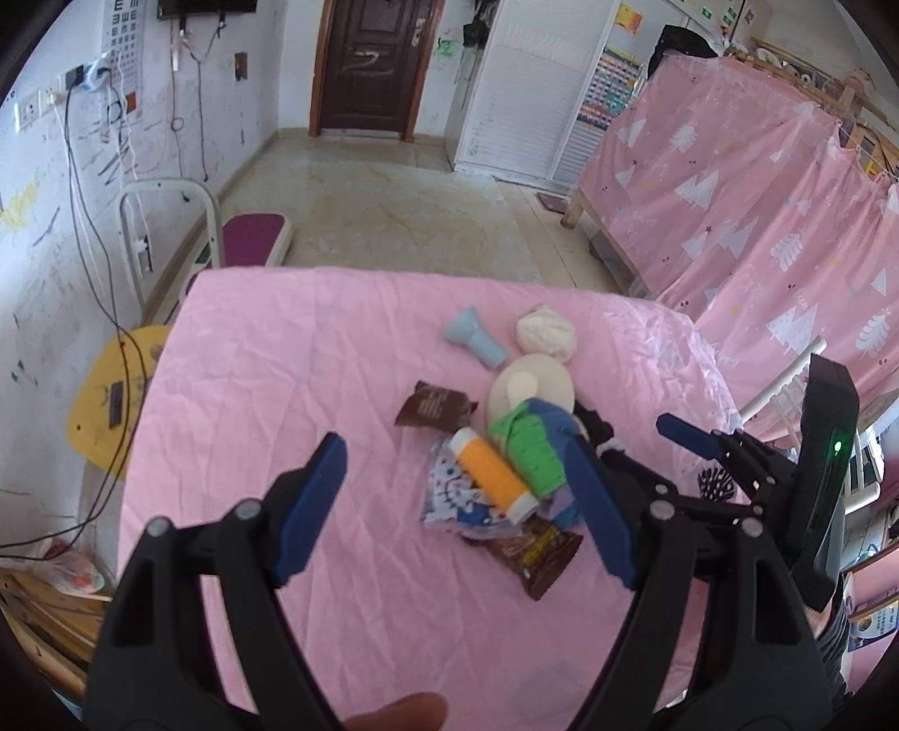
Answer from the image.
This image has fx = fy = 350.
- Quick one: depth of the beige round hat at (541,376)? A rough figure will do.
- 9 in
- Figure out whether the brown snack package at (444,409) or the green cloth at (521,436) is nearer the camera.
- the green cloth
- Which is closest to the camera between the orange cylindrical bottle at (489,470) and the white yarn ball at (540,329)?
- the orange cylindrical bottle
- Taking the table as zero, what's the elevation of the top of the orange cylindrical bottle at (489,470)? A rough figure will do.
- 2 in
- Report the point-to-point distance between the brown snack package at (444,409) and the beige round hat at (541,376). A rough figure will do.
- 3 in
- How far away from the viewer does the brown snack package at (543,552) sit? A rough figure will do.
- 7 in
